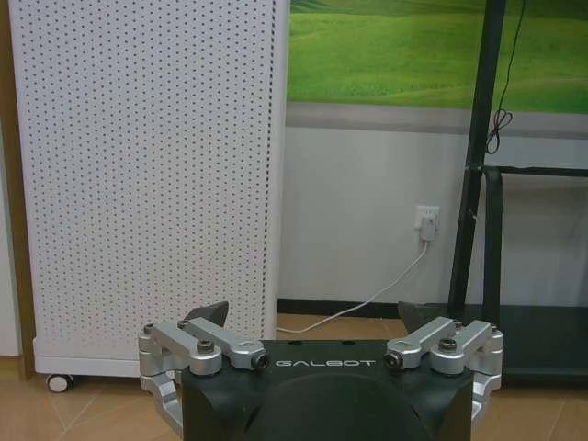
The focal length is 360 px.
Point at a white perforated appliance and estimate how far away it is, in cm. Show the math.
Location: (142, 175)
Endpoints: (25, 188), (278, 188)
Size in the image = 278 - 25 = 253 px
Actual size ≈ 54.4 cm
Depth = focal length · actual size / size in the image = 360 · 54.4 / 253 = 77.4 cm
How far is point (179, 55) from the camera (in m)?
0.722
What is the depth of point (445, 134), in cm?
125.2
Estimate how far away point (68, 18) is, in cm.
71.1
